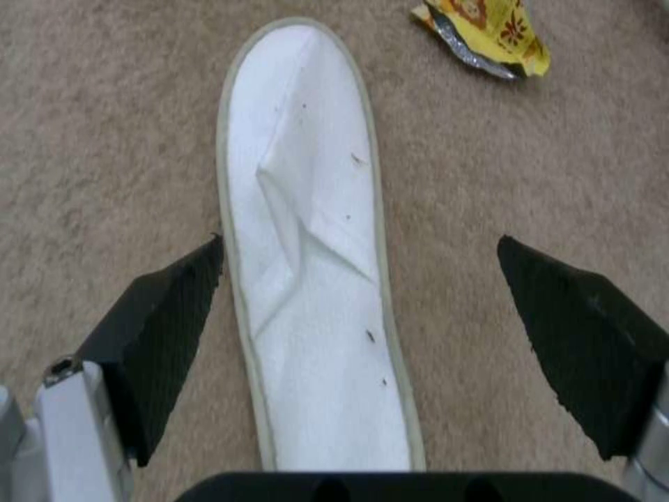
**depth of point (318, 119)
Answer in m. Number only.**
0.218

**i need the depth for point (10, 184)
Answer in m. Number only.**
0.228

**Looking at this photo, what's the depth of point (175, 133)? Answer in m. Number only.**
0.247

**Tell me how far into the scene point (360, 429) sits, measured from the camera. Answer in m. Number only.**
0.173

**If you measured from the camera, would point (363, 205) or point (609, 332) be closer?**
point (609, 332)

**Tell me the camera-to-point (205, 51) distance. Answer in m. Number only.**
0.270

